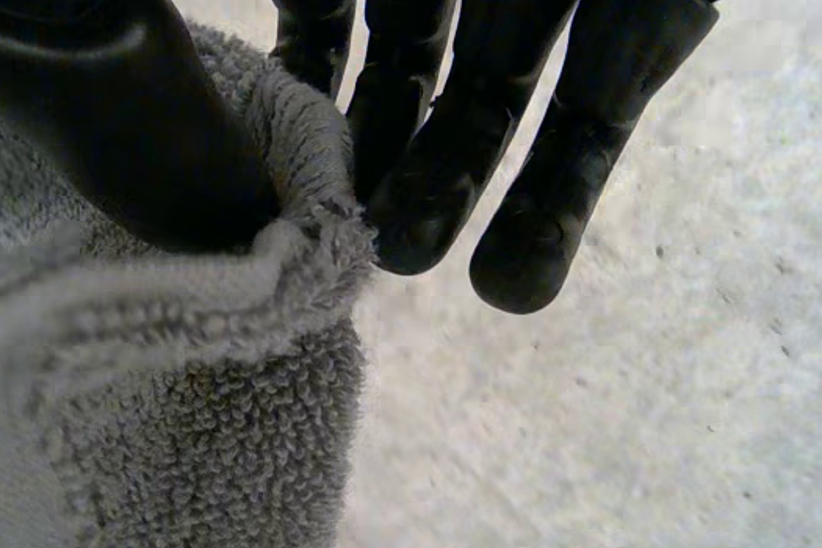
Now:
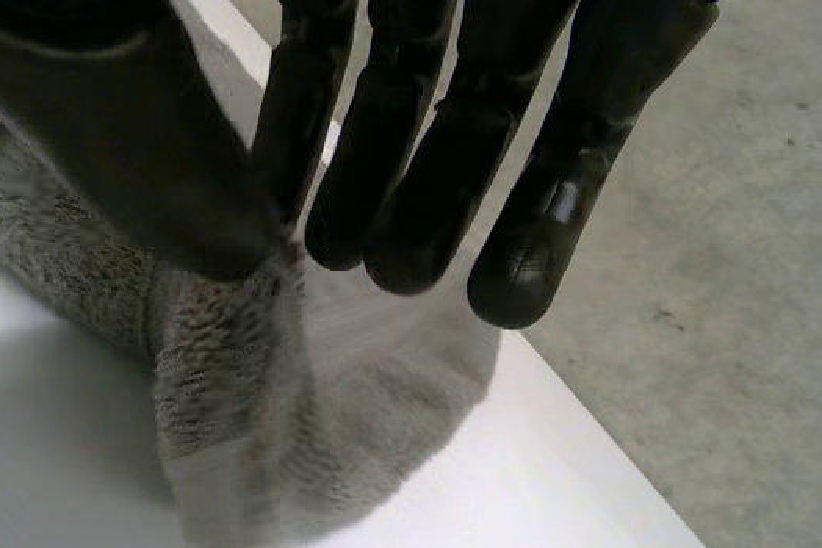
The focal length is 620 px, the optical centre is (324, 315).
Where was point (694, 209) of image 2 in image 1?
[380, 532]
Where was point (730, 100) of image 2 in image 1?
[388, 452]
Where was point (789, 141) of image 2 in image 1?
[431, 482]
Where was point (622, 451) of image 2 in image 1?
out of view
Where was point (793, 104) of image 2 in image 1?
[427, 455]
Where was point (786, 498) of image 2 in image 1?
out of view
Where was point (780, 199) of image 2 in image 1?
[434, 524]
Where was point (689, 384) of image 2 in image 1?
out of view
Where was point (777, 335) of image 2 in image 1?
out of view
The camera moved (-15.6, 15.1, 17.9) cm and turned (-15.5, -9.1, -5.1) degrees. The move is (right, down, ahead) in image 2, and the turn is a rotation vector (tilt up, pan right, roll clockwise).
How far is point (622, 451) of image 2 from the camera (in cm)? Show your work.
Same point in image 1: out of view, so can't triangulate
Depth by eye ≈ 56.8 cm
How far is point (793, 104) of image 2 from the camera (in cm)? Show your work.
Same point in image 1: (427, 455)
Lens distortion: small
Without the rotation = (427, 455) rotated by (15.5, 9.1, 5.1) degrees = (522, 300)
Shift in x = 522 − 793 = -271 px
Pixels from centre = 522 − 324 = 198 px
Depth = (focal length × move right − pixels from centre × move ahead) / shift = (620 × (-15.6) − 198 × 17.9) / (-271) = (-9672 − 3544.2) / (-271) = -13216.2 / (-271) = 48.8 cm
